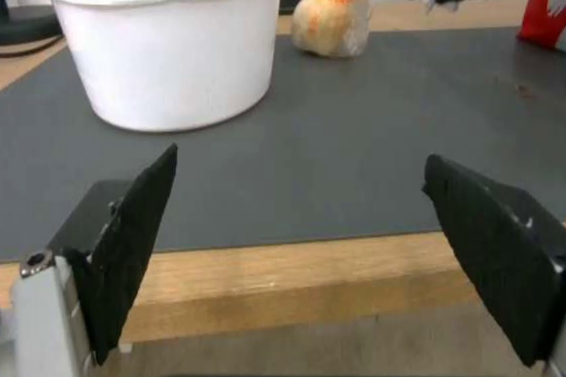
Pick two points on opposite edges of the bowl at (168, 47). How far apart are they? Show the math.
Physical size ≈ 18.0 cm
Edges: (71, 55), (275, 39)
Size in pixels = √((275 − 71)² + (55 − 39)²) = 205 px
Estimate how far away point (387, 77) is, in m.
0.379
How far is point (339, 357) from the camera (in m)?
1.038
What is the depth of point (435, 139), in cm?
27.7
